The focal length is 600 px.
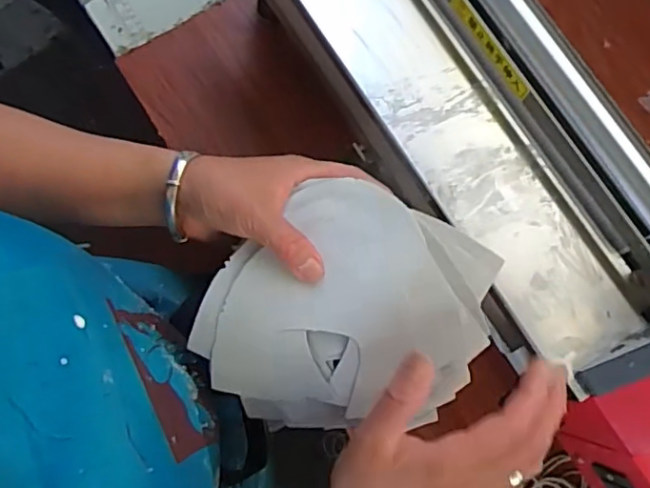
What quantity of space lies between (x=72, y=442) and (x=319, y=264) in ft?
0.567

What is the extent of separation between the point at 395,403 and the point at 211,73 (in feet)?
1.681

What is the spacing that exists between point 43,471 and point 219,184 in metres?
0.193

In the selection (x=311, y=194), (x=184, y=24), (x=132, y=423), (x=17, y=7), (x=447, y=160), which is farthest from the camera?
(x=17, y=7)

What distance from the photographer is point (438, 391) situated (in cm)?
40.7

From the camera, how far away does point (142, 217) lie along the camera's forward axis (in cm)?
41.9

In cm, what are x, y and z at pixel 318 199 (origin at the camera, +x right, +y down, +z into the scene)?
(-0.4, -2.9, 39.3)

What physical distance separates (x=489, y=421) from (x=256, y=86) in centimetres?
50.3

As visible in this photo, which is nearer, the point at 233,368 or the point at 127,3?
the point at 233,368

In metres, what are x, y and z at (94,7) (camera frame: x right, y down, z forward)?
(-0.280, -0.288, 0.735)

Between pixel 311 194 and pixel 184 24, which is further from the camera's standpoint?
pixel 184 24

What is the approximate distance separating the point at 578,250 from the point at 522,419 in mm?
203

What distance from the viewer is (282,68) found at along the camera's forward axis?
701mm

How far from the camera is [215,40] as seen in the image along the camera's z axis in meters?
0.718

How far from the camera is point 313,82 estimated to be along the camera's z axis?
2.267 feet

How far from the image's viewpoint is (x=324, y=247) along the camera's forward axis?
1.258ft

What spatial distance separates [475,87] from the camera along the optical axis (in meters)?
0.505

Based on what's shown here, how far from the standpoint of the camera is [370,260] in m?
0.377

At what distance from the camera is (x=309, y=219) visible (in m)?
0.389

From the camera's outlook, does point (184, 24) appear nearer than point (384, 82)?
No

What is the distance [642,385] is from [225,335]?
299 mm

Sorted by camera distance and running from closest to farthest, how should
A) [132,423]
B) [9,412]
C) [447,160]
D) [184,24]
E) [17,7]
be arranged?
[9,412] < [132,423] < [447,160] < [184,24] < [17,7]

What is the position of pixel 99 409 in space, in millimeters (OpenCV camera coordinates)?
(-105, 77, 282)
